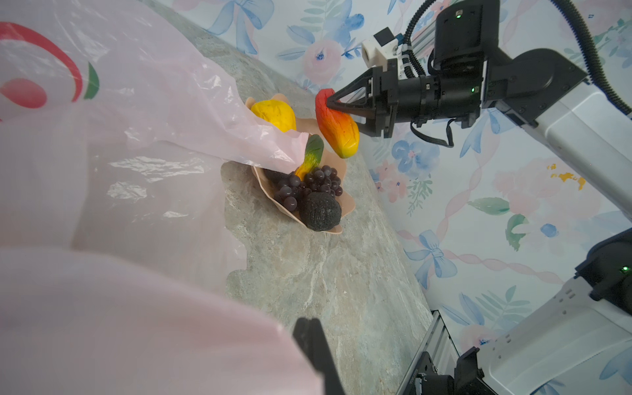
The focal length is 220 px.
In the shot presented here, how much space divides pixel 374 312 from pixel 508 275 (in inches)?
16.73

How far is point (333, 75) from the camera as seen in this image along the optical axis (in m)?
0.721

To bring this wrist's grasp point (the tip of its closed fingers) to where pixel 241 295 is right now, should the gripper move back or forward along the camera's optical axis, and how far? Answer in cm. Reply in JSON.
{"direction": "forward", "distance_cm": 17.5}

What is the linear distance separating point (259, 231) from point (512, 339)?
42.4 cm

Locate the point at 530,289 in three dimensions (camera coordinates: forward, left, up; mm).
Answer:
(565, -562, -212)

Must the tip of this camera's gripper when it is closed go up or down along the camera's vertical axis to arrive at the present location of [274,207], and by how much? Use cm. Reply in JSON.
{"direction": "up", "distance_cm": 4.1}

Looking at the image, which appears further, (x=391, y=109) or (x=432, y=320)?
(x=432, y=320)

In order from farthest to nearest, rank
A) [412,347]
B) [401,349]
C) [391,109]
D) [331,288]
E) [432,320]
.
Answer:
[432,320] → [412,347] → [401,349] → [331,288] → [391,109]

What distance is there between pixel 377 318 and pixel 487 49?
449mm

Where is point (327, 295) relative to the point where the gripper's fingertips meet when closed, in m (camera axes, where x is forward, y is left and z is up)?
(0.282, -0.027, -0.101)

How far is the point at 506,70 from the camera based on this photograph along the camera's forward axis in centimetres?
26.2

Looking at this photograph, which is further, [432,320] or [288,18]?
[432,320]

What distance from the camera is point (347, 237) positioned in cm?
50.5

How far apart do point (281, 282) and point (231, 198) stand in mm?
135

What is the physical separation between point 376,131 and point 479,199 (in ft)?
1.567

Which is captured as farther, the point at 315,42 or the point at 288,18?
the point at 315,42

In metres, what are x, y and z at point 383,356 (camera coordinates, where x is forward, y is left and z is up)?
(0.419, -0.138, -0.276)

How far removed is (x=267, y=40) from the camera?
21.13 inches

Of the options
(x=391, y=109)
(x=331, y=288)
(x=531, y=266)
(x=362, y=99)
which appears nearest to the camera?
(x=391, y=109)

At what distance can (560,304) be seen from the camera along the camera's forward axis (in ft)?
1.015

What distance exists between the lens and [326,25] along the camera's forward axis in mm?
562

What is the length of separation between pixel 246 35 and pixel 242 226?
0.443 m

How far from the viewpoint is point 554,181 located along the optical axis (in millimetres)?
534

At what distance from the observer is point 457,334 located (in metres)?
0.674

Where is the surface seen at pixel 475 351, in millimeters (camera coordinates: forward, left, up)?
(392, -292, -251)

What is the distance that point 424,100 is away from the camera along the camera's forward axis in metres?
0.308

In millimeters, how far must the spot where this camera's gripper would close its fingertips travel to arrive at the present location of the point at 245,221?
244
